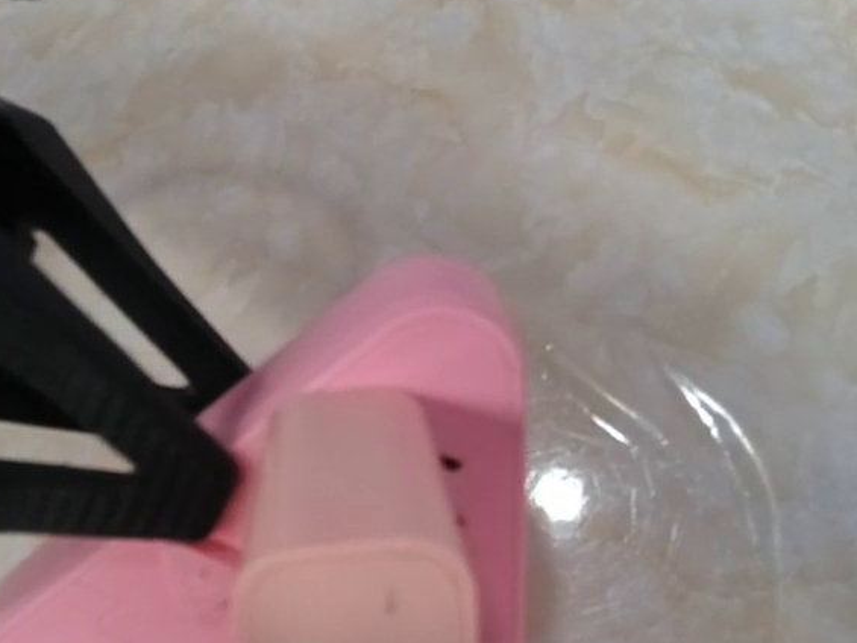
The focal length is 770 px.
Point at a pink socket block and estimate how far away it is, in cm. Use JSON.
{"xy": [357, 595], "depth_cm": 8.0}
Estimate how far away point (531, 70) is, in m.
0.296
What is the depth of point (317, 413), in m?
0.113
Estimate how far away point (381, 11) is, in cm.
33.1
